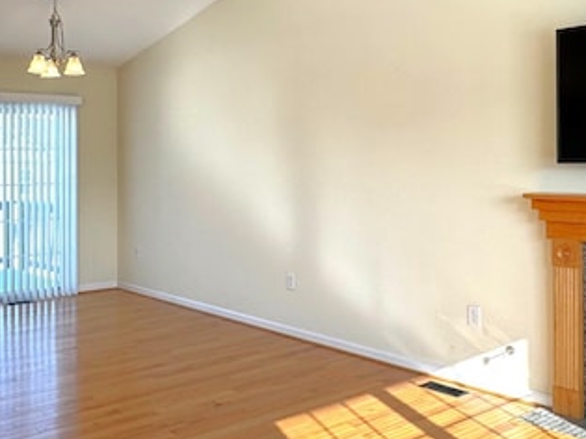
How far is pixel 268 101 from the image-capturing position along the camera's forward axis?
18.4 ft

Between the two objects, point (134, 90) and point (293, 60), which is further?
point (134, 90)

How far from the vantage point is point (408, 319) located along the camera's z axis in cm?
474

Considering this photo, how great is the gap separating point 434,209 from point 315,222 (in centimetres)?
108

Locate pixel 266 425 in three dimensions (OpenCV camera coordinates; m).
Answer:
(-0.15, 1.10, 3.71)

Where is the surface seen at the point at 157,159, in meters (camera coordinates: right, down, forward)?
(-1.43, -0.64, 6.87)

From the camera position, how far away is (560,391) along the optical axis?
400cm

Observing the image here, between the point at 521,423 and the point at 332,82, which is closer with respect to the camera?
the point at 521,423

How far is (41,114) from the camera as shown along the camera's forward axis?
6.74 metres

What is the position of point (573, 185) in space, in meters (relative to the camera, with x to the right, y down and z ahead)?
(1.56, -0.21, 3.94)

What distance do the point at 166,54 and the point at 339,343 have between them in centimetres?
338

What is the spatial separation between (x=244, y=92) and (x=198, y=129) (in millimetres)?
743

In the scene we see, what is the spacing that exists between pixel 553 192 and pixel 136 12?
382 centimetres

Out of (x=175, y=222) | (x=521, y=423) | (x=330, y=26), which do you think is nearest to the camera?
(x=521, y=423)

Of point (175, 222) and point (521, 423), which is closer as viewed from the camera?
point (521, 423)

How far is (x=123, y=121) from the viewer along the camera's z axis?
7.32 metres

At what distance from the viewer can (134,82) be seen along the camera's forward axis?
710 cm

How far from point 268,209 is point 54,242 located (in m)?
2.65

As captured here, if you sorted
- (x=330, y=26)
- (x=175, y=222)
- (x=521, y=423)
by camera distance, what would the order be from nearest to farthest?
1. (x=521, y=423)
2. (x=330, y=26)
3. (x=175, y=222)

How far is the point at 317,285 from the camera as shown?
533cm

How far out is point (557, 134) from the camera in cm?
391

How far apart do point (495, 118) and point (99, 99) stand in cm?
459

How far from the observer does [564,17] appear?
3.88 meters
